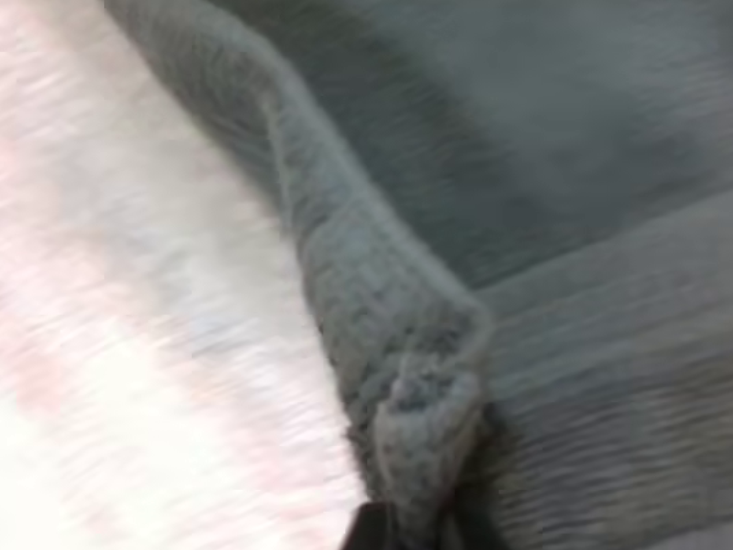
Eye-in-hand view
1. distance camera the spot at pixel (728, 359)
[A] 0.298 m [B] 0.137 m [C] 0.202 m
B
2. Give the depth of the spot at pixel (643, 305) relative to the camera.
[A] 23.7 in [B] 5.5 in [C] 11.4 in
B
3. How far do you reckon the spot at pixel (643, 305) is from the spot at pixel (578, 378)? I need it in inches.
0.6 in.
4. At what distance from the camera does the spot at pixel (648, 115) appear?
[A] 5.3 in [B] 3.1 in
A
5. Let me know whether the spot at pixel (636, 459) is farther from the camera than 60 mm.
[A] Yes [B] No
A
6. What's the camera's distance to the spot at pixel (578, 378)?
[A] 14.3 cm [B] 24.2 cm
A
